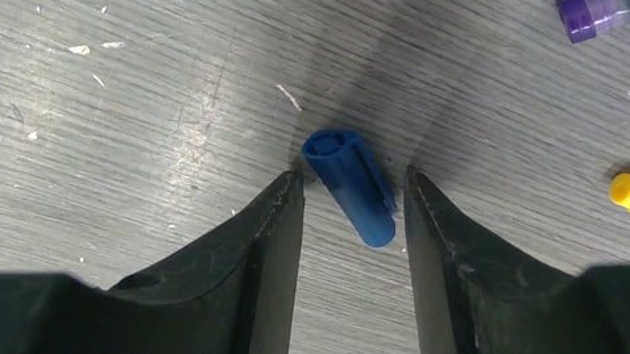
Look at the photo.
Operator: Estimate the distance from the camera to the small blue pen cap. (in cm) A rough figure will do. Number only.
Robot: 14
